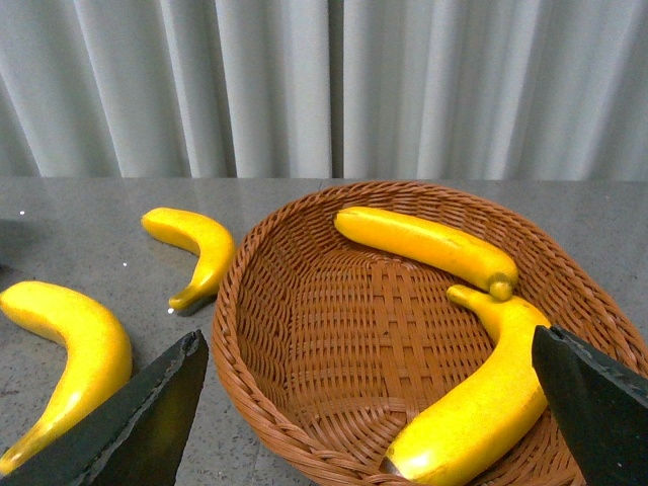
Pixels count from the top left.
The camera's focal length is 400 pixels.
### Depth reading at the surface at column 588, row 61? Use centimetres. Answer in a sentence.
The camera sees the surface at column 588, row 61 at a depth of 55.7 centimetres.

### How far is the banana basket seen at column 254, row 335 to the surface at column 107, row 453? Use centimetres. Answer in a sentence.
Taking depth into account, the banana basket seen at column 254, row 335 and the surface at column 107, row 453 are 21.6 centimetres apart.

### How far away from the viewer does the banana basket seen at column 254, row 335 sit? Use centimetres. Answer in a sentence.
Relative to the camera, the banana basket seen at column 254, row 335 sits at a depth of 27.7 centimetres.

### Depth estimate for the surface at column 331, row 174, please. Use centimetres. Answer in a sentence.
The depth of the surface at column 331, row 174 is 66.3 centimetres.

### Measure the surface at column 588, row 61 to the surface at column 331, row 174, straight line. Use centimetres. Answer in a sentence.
The straight-line distance between the surface at column 588, row 61 and the surface at column 331, row 174 is 39.8 centimetres.

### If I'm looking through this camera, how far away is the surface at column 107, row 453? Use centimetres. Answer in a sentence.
The distance from the camera to the surface at column 107, row 453 is 6.3 centimetres.

